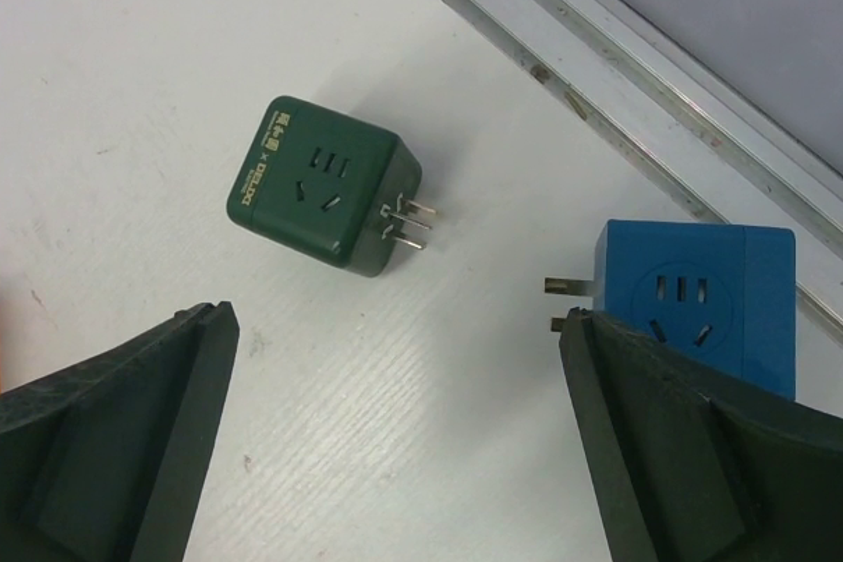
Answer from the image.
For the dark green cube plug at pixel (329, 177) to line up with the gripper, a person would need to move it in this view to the right.
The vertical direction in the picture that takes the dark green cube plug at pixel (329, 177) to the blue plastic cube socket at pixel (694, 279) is down.
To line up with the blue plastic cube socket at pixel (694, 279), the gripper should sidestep right.
